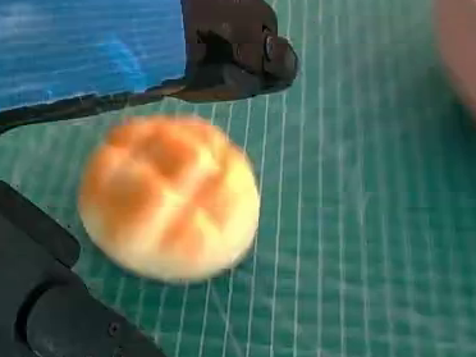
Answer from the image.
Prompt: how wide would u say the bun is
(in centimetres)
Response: 7.3

